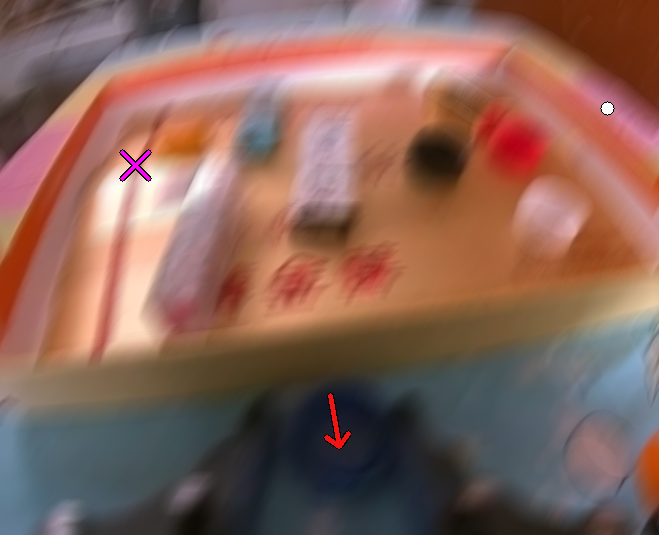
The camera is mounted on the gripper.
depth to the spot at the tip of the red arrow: 11.1 cm
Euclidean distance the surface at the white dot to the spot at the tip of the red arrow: 36.0 cm
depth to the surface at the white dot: 29.8 cm
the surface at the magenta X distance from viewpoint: 21.6 cm
